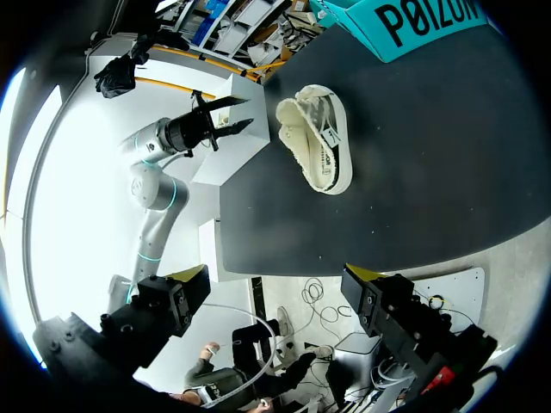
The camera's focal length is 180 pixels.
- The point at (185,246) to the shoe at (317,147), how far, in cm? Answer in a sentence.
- From the point at (185,246) to the shoe at (317,147) it is 143.5 centimeters.
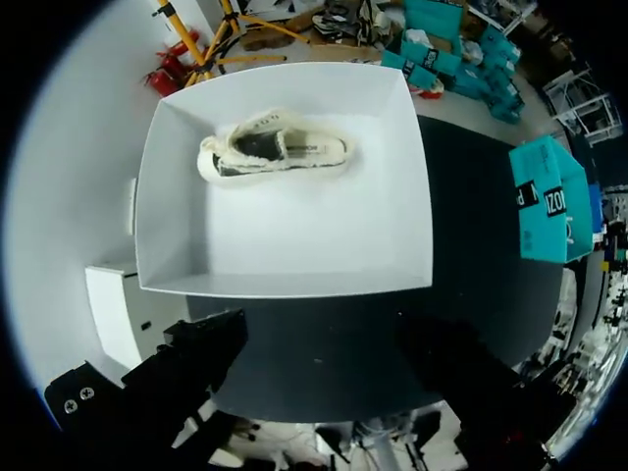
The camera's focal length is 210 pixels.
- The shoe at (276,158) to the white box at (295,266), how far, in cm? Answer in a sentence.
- From the shoe at (276,158) to the white box at (295,266) it is 17.7 centimeters.
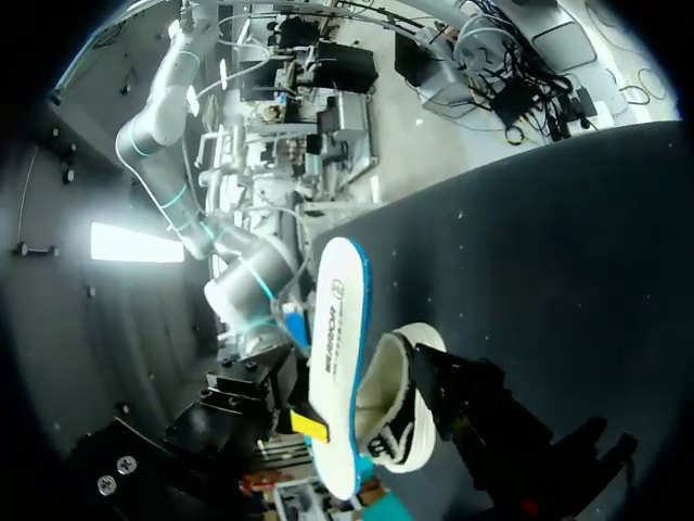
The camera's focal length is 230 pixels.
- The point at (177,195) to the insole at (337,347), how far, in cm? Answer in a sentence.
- From the point at (177,195) to the insole at (337,347) it is 60.3 centimeters.
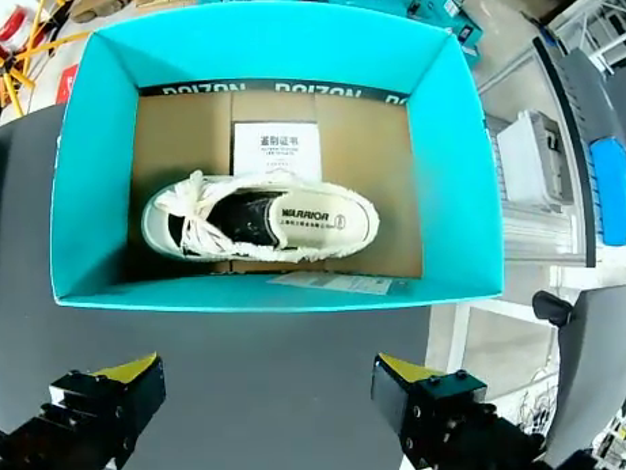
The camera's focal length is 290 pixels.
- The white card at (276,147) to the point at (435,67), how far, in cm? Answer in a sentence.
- From the white card at (276,147) to the point at (435,67) it is 23.4 centimeters.
